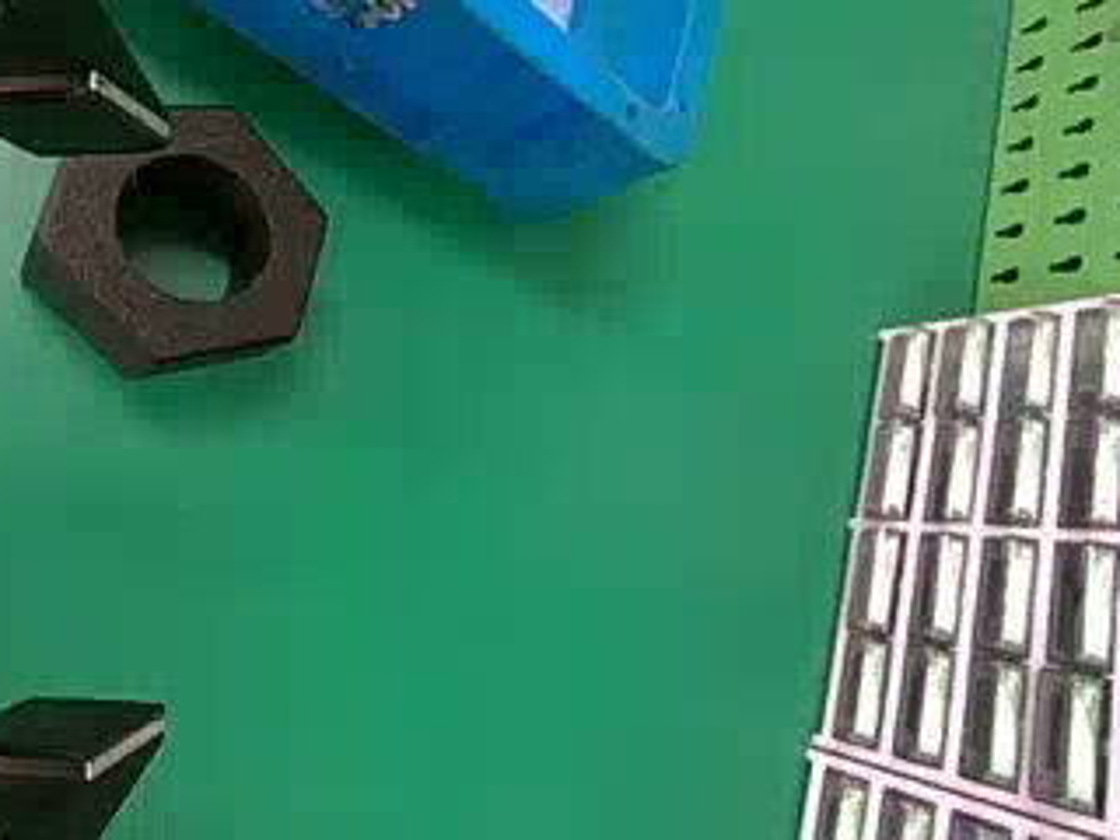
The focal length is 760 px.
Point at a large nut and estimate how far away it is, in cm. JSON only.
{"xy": [159, 334], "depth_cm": 24.5}
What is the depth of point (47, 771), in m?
0.118
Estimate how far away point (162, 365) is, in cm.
25.6
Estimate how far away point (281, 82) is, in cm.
33.1
